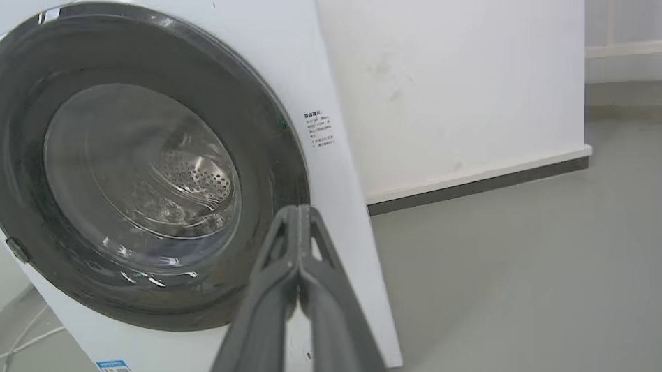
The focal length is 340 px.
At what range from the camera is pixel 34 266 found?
0.493 m

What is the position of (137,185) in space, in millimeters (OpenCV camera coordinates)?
(-319, -2, 535)

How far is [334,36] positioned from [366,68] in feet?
0.401

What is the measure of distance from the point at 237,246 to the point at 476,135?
831mm

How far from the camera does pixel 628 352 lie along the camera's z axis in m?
0.605

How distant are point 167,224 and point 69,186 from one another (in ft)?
0.537

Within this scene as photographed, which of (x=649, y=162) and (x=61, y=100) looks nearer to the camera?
(x=61, y=100)

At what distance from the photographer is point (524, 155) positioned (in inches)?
43.17

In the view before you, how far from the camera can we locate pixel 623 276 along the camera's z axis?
74.4 cm

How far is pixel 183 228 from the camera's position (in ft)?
1.866

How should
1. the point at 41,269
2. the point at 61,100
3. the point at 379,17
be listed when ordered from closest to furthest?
1. the point at 61,100
2. the point at 41,269
3. the point at 379,17

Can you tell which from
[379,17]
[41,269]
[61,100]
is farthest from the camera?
[379,17]

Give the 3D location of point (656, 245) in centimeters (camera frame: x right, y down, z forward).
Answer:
(69.4, 12.8, 79.3)

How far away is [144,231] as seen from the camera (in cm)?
57.4

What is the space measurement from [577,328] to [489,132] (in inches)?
22.64

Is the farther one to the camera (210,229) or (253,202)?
(210,229)

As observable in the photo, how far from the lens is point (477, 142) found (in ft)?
3.526

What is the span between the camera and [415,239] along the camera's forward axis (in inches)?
40.26

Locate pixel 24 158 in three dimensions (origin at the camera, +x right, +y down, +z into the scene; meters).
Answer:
(-0.437, -0.041, 0.440)

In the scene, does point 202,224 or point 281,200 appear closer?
point 281,200

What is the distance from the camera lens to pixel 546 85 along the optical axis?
1.012 metres

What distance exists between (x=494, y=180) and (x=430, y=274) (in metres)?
0.427

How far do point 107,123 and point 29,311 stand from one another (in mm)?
1216
